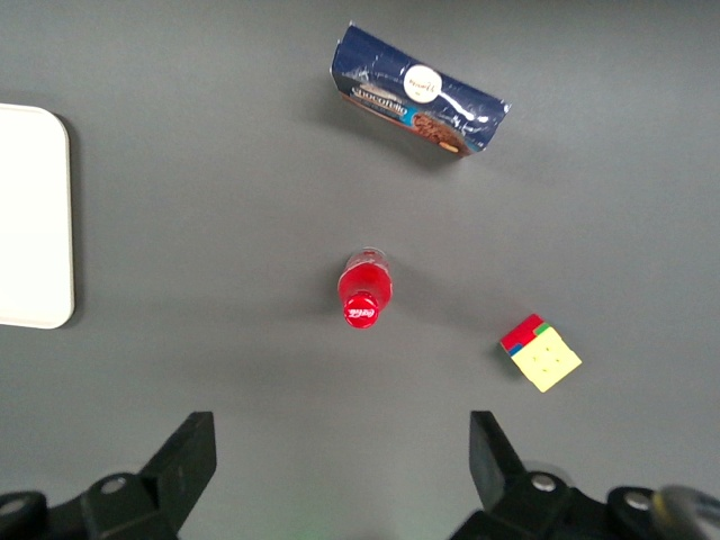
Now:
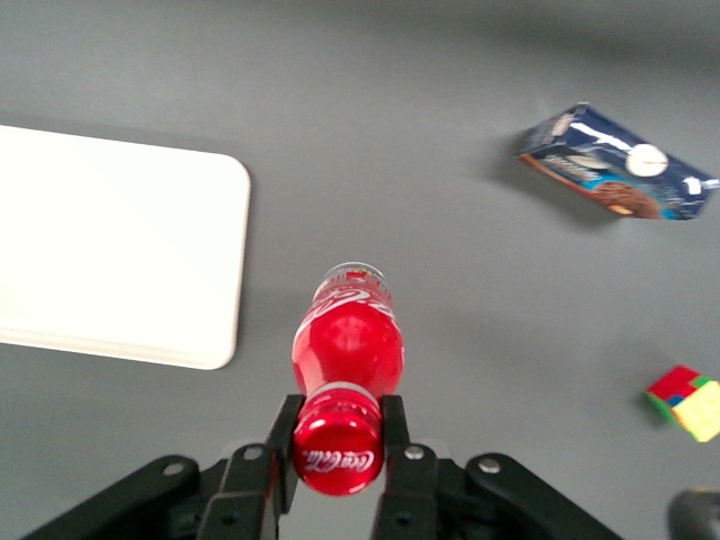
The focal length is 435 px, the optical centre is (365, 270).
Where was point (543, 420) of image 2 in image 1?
[395, 374]
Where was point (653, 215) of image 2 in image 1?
[467, 149]
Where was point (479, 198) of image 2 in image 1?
[306, 142]
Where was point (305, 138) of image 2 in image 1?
[121, 87]
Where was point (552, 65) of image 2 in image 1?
out of view
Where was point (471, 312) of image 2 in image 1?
[309, 263]
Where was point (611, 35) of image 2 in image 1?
out of view
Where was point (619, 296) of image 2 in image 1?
[464, 242]
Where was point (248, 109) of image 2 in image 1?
[59, 58]
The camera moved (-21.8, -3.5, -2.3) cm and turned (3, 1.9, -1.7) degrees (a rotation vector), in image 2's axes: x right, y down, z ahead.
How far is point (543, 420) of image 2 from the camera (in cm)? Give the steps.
Same point in image 1: (395, 374)
Lens distortion: small
With the camera's turn undone = (395, 374) rotated by (-3, -1.9, 1.7) degrees = (377, 399)
Disparity in x = 377 − 543 = -166 px
Pixels from centre = 377 − 365 = 12 px
Depth = (focal length × move right − pixels from centre × move ahead) ÷ disparity = (435 × (-21.8) − 12 × (-2.3)) ÷ (-166) = (-9483 − (-27.6)) ÷ (-166) = -9455.4 ÷ (-166) = 57.0 cm
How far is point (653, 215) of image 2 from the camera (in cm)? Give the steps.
Same point in image 1: (467, 149)
Lens distortion: small
With the camera's turn undone = (467, 149) rotated by (-3, -1.9, 1.7) degrees = (454, 177)
Disparity in x = 454 − 653 = -199 px
Pixels from centre = 454 − 365 = 89 px
Depth = (focal length × move right − pixels from centre × move ahead) ÷ disparity = (435 × (-21.8) − 89 × (-2.3)) ÷ (-199) = (-9483 − (-204.7)) ÷ (-199) = -9278.3 ÷ (-199) = 46.6 cm
